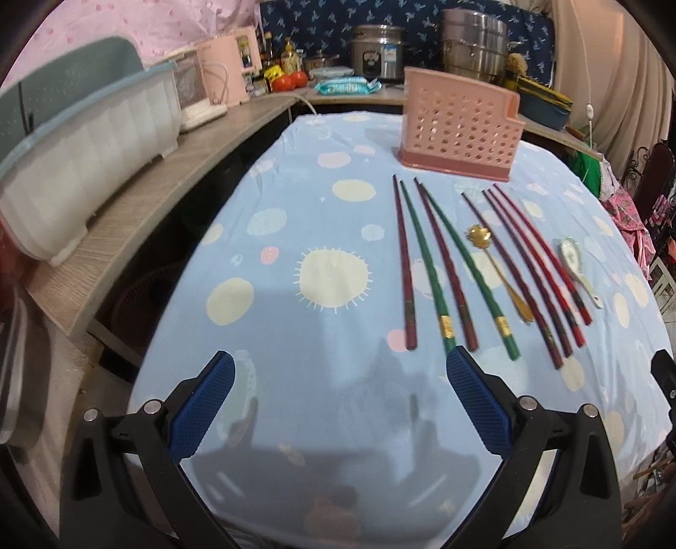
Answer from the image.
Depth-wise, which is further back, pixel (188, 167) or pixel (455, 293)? Pixel (188, 167)
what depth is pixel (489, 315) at 191 mm
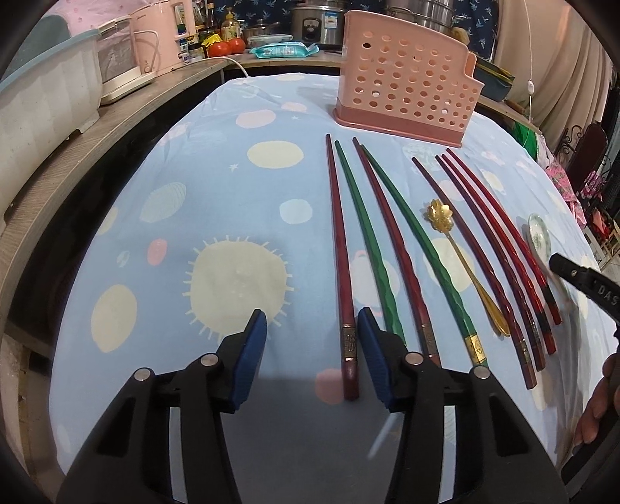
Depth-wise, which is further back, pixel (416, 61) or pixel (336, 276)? Pixel (416, 61)
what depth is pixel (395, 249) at 154 mm
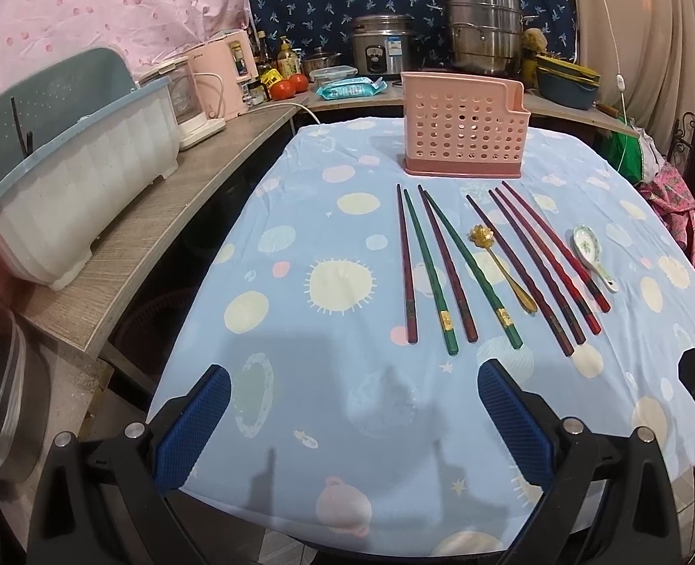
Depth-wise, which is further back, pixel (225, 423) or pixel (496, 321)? Pixel (496, 321)
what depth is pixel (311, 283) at 290 mm
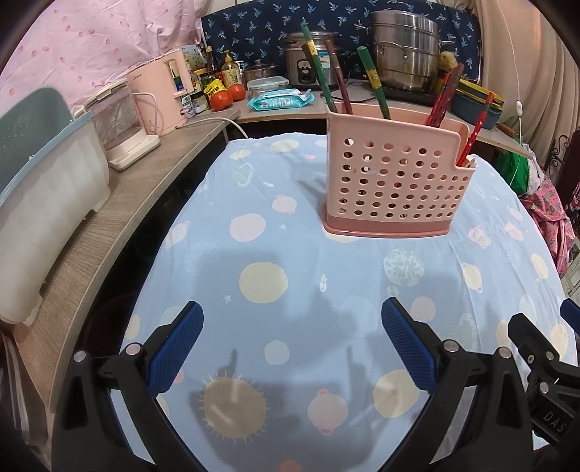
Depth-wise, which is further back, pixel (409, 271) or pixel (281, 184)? Pixel (281, 184)
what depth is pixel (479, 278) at 201 mm
